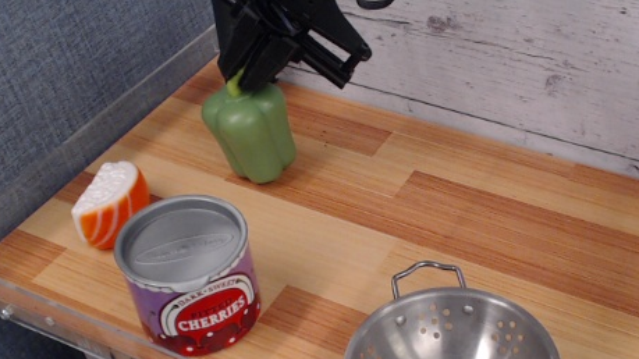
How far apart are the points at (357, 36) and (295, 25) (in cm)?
3.5
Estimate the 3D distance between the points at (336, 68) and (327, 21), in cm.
2.7
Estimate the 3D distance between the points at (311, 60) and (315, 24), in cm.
2.7
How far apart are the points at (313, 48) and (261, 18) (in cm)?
3.2
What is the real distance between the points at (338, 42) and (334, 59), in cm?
1.9
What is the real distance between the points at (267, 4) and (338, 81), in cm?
5.7
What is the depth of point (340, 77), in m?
0.481
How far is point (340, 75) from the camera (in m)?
0.480
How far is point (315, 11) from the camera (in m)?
0.448
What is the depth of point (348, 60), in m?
0.474
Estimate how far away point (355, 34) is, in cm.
47.1
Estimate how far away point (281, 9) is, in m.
0.447
